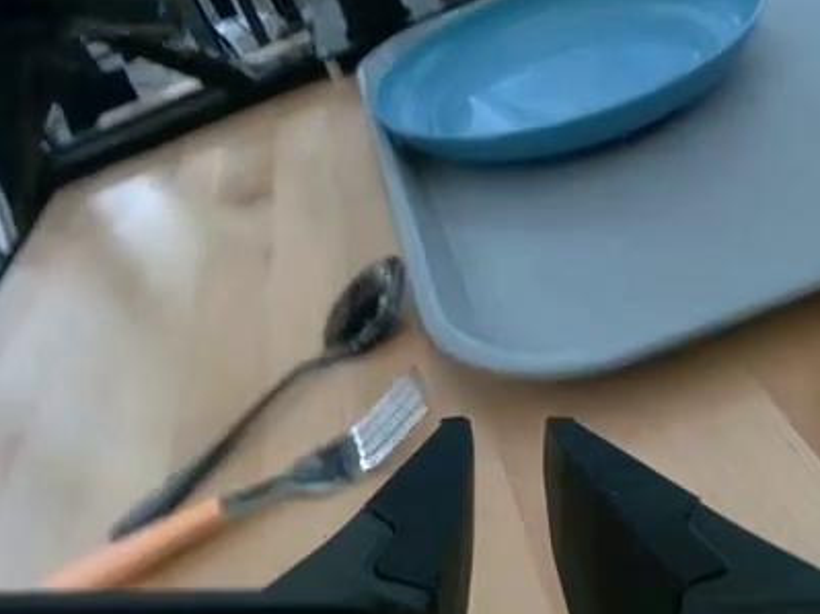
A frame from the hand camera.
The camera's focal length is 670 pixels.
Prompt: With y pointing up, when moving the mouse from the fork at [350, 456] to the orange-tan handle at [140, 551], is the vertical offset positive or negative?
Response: negative

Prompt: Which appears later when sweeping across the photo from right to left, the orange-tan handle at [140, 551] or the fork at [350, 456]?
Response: the orange-tan handle

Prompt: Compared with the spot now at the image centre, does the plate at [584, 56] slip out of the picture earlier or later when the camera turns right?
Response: later

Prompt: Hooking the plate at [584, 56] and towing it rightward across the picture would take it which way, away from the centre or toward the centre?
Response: away from the centre

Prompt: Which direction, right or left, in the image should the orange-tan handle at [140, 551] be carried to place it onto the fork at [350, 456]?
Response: right

